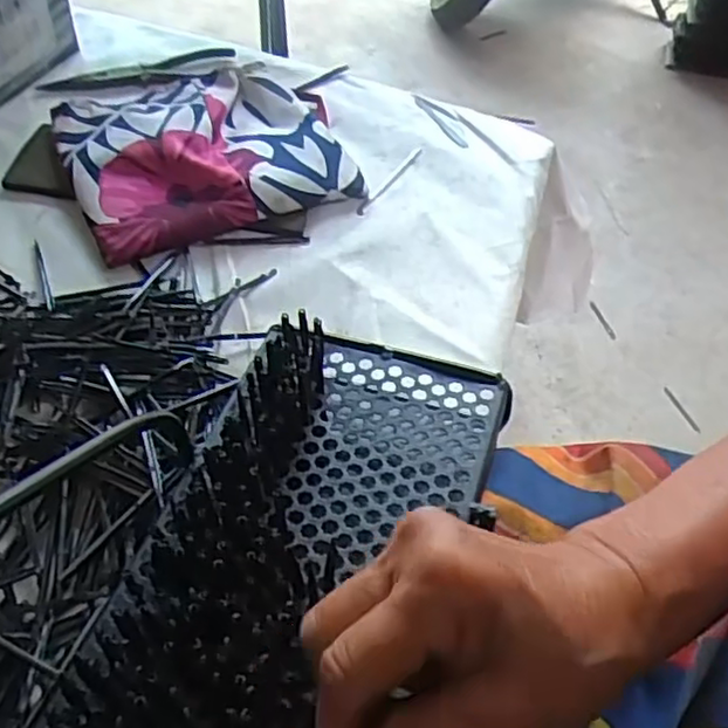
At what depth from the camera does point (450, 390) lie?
431mm

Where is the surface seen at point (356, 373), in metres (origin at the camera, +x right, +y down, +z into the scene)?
(-0.004, 0.006, 0.438)

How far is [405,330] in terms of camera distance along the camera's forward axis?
22.48 inches

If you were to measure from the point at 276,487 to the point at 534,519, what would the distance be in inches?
7.01

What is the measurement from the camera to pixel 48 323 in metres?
0.544

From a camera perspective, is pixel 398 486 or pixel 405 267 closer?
pixel 398 486

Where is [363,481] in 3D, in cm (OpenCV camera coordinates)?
(0.0, 5.9, 38.8)

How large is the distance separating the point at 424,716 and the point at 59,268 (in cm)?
47.5

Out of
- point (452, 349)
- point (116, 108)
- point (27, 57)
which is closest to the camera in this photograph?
point (452, 349)

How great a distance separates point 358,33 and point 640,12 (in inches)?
35.47

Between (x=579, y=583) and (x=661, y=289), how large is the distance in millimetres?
1357

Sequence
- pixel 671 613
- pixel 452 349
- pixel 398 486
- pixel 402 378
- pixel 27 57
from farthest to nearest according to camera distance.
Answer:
pixel 27 57
pixel 452 349
pixel 402 378
pixel 398 486
pixel 671 613

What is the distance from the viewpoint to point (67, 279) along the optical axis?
0.588m

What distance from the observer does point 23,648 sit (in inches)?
15.21

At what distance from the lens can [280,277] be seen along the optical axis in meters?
0.599

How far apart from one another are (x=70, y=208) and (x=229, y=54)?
0.286 metres

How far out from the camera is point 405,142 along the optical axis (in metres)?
0.737

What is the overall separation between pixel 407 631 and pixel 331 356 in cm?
23.9

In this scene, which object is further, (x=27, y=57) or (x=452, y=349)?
(x=27, y=57)

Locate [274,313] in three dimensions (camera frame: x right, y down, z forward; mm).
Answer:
(-67, -38, 573)

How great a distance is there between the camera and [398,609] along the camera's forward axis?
8.94 inches

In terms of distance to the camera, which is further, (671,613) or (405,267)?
(405,267)

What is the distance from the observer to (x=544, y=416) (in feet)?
4.035
